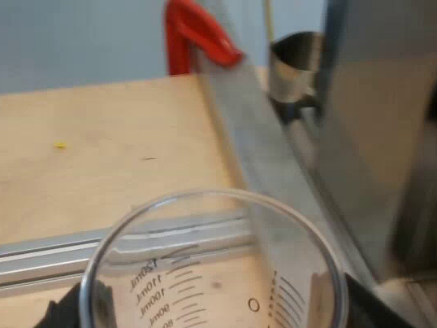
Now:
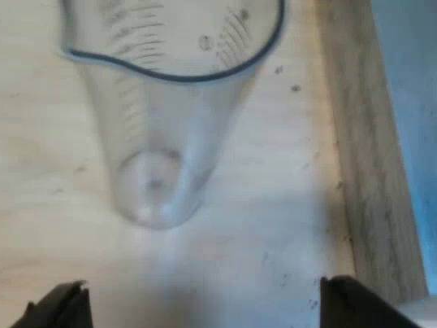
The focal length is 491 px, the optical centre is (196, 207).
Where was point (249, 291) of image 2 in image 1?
out of view
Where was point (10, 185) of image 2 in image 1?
out of view
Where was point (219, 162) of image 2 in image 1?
out of view
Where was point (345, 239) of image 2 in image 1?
out of view
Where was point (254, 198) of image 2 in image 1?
out of view
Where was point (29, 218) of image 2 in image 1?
out of view
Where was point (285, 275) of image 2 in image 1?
out of view
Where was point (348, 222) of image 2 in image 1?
out of view
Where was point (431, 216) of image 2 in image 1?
out of view
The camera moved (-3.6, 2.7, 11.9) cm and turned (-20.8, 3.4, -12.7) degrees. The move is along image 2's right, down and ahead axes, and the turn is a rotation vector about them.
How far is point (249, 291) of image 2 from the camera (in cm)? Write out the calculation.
Match in image 1: out of view, so can't triangulate
Depth ≈ 20.8 cm
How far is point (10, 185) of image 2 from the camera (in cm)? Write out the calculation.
Match in image 1: out of view, so can't triangulate
Depth ≈ 21.0 cm
